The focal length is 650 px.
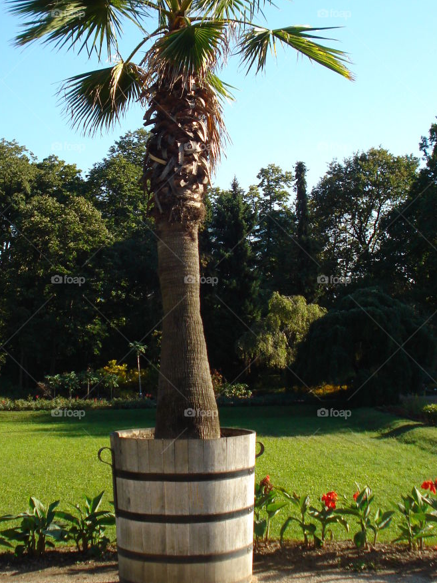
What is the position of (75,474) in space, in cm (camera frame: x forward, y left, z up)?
(1129, 246, -314)

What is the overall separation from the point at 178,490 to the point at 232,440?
21.2 inches

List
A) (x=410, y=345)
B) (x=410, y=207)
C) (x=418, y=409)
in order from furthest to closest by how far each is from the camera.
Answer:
(x=410, y=207) → (x=410, y=345) → (x=418, y=409)

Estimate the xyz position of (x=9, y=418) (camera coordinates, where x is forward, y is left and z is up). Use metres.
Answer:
(22.00, 7.08, -4.28)

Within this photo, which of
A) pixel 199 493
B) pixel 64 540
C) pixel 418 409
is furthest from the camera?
pixel 418 409

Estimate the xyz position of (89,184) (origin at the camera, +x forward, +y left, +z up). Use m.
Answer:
(38.78, 7.87, 6.51)

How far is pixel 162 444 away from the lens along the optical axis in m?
4.81

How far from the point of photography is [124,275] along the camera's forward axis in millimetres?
34623

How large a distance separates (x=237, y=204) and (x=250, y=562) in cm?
3080

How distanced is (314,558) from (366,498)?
29.0 inches

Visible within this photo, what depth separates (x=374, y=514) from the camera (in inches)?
246

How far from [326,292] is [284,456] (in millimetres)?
27886

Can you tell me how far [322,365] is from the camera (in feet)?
82.3

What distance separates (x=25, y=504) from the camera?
893 cm

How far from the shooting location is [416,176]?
38.1 meters

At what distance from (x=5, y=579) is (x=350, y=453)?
10.3 metres

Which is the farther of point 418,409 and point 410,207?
point 410,207

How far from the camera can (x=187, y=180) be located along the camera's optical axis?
5.55 metres

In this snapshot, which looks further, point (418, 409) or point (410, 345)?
point (410, 345)

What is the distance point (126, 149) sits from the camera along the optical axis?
4083 centimetres

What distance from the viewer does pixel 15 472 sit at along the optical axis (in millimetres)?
11535

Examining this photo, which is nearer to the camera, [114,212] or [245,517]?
[245,517]

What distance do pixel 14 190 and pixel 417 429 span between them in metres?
26.7
